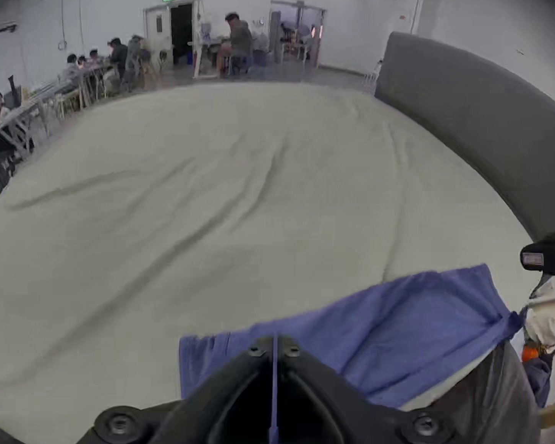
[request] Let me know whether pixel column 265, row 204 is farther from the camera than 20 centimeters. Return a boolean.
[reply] True
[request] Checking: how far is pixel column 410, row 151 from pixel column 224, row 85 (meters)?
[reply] The distance is about 0.96 meters.
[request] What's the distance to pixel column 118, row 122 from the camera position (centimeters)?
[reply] The depth is 65 centimeters.
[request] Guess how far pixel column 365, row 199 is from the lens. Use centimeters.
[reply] About 42 centimeters from the camera.
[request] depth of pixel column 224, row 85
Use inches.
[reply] Depth: 40 inches.
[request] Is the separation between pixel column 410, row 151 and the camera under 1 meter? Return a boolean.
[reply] True
